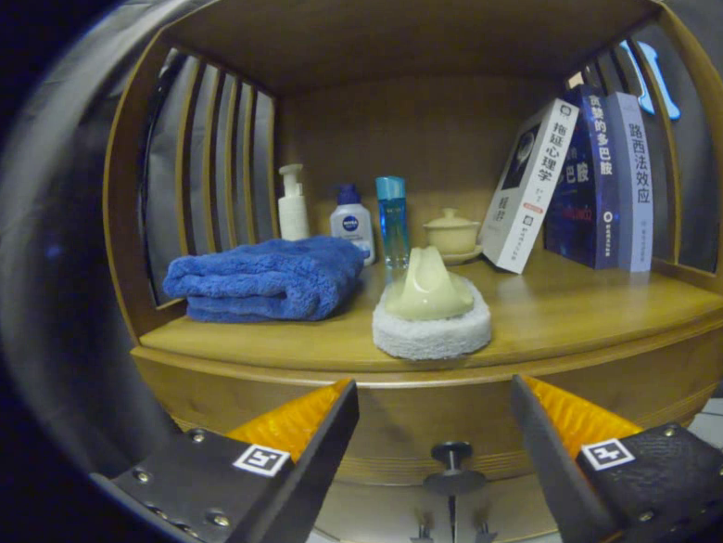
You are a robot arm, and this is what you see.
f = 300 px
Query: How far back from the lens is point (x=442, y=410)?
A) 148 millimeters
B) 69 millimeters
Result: A)
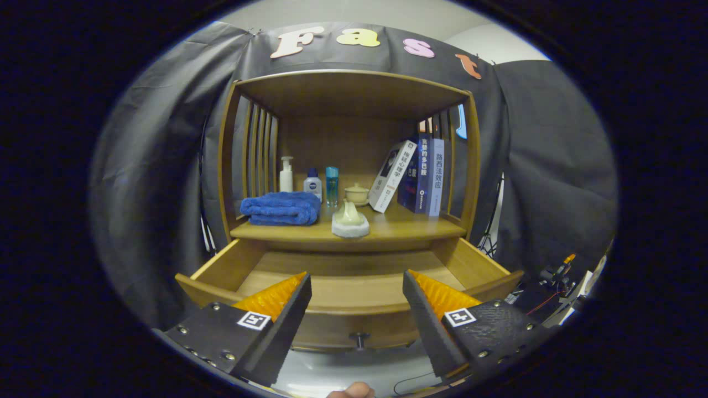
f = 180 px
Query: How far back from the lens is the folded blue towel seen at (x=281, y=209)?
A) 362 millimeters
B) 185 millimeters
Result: A)
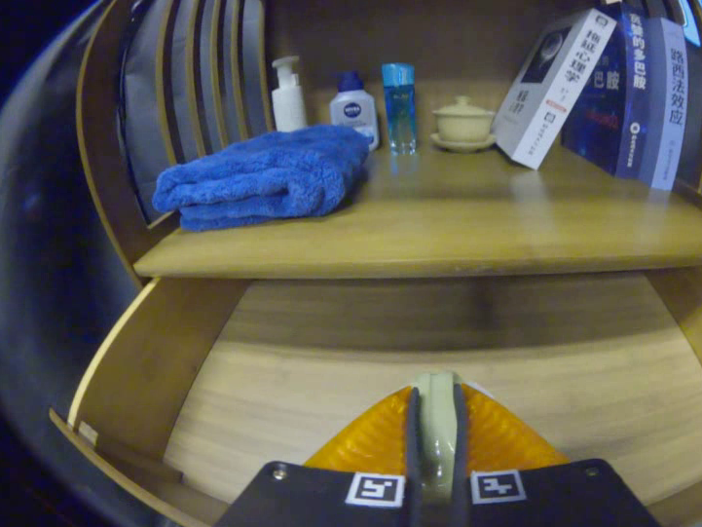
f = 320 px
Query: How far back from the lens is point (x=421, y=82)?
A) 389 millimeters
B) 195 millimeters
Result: A)
